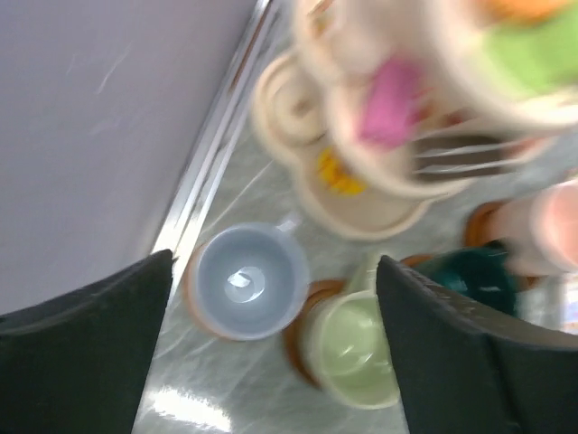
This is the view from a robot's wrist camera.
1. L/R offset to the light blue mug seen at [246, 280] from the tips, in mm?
Approximately 33 millimetres left.
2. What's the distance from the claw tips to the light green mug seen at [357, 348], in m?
About 0.217 metres.
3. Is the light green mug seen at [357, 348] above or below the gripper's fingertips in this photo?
In the photo, the light green mug seen at [357, 348] is below the gripper's fingertips.
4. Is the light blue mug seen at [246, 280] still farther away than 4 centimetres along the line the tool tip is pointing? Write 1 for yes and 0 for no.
1
